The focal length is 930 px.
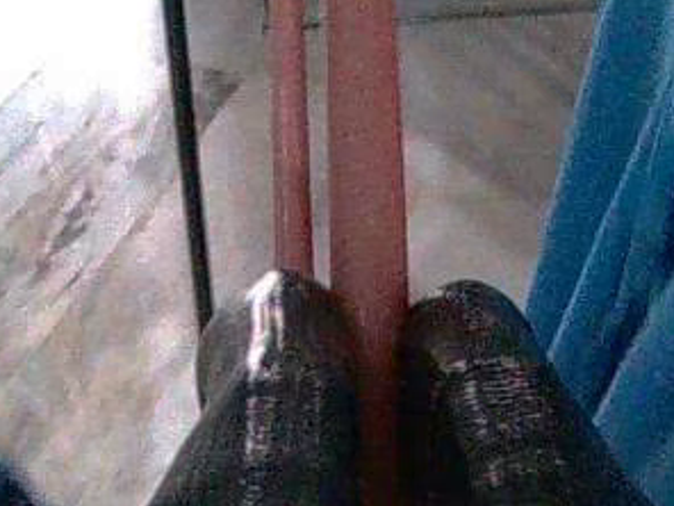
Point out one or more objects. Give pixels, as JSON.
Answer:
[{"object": "pink hanger", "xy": [356, 14]}]

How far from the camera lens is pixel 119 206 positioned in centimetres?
104.7

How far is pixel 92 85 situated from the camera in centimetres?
118.2

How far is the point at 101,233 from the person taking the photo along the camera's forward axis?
102.4 cm

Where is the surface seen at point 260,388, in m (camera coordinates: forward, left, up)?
(0.070, 0.006, -0.010)

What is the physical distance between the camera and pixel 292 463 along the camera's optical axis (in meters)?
0.064

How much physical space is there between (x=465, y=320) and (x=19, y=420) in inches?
34.49

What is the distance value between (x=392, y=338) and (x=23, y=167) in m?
1.083

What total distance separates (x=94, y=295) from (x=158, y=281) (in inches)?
2.73

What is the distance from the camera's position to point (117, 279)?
98.2 centimetres

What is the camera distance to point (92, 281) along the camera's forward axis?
98.1cm

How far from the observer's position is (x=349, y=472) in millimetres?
66

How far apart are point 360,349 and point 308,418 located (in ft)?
0.062

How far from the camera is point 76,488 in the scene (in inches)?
32.91

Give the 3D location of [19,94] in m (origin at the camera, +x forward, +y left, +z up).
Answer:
(1.178, 0.412, 0.204)

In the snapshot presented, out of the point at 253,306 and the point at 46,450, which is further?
the point at 46,450
